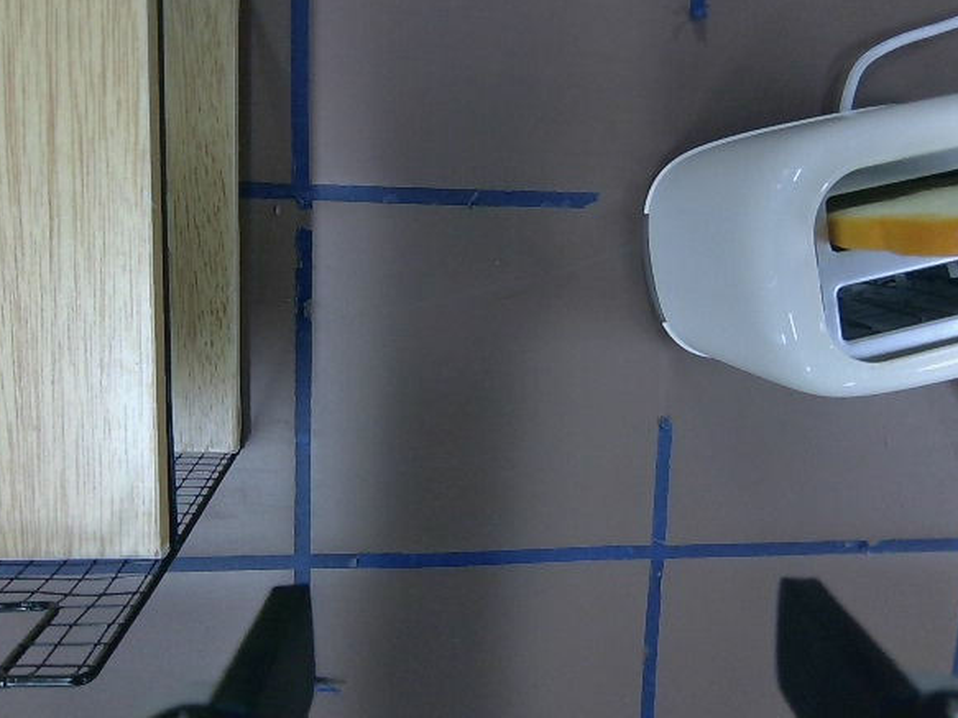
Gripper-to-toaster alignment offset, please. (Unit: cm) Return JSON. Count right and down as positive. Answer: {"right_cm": 11.3, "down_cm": -5.2}
